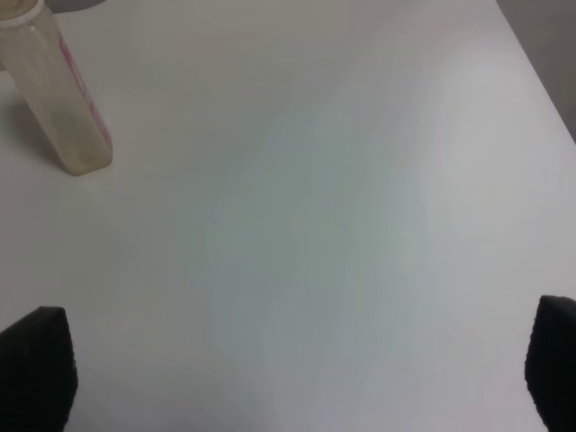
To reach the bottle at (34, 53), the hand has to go left.
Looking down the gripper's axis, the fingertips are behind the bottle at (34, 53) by 264 millimeters.
